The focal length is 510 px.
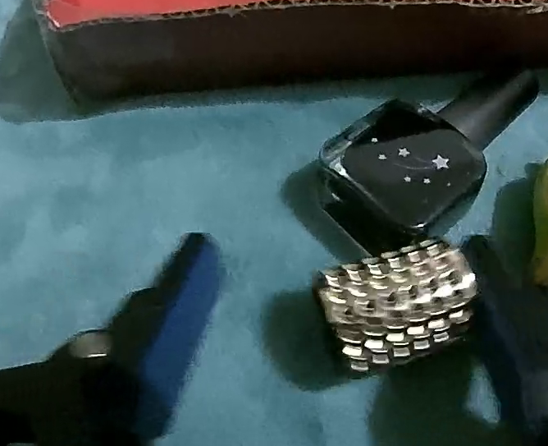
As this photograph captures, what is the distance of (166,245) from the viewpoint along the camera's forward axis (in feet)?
0.428

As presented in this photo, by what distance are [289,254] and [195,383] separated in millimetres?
40

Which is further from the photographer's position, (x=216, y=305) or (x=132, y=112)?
(x=132, y=112)

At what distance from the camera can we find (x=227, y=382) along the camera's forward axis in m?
0.113

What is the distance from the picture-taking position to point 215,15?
117 millimetres

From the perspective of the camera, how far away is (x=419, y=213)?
4.42 inches

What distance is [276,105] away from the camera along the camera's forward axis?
15.2 cm

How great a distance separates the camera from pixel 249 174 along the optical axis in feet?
0.460

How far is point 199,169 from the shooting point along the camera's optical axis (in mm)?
142

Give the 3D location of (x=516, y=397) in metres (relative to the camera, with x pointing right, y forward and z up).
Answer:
(0.040, 0.076, -0.032)

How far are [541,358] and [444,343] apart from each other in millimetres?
28

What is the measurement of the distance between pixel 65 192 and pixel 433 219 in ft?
0.332

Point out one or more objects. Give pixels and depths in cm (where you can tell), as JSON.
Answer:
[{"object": "black nail polish bottle", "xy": [404, 167], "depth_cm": 11.7}, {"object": "silver metal link band", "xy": [396, 315]}, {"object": "low cardboard tray", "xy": [421, 52], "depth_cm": 13.9}]

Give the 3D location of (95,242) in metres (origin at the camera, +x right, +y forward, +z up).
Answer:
(-0.048, 0.132, -0.007)

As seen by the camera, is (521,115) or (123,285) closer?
(123,285)

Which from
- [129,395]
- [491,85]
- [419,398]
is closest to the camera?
[129,395]

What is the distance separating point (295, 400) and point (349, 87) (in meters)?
0.095

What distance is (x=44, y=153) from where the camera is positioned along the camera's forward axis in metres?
0.147
